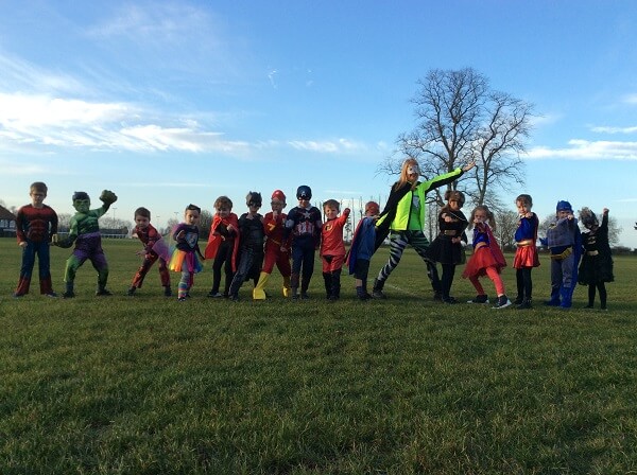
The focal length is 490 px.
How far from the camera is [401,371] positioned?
14.0 feet

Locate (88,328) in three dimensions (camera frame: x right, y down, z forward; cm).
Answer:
(-271, 107, 583)

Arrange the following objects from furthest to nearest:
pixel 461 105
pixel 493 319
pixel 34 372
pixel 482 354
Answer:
pixel 461 105, pixel 493 319, pixel 482 354, pixel 34 372

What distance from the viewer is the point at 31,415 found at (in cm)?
327

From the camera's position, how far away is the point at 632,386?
3.93 meters

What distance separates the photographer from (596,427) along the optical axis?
3180mm

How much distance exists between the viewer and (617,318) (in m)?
7.04

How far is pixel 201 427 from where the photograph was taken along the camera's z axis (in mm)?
3086

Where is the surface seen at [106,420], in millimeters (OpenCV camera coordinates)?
(-1412, 1221, 3289)

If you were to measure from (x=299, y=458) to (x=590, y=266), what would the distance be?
778 cm

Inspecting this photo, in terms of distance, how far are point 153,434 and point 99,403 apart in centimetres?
70

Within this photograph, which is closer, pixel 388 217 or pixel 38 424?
pixel 38 424

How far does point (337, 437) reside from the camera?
2996mm

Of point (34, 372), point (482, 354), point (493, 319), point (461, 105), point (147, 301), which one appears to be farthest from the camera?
point (461, 105)

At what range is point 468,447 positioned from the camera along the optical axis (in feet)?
9.46

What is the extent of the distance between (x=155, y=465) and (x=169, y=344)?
2.57m

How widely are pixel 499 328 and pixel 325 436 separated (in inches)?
147

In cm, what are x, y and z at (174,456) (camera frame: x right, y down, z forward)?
(-81, 123, 276)

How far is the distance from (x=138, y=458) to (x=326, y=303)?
507cm

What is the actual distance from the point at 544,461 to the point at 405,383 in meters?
1.34

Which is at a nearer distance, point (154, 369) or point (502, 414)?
point (502, 414)

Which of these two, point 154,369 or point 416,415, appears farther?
point 154,369

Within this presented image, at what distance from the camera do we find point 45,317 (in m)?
6.48
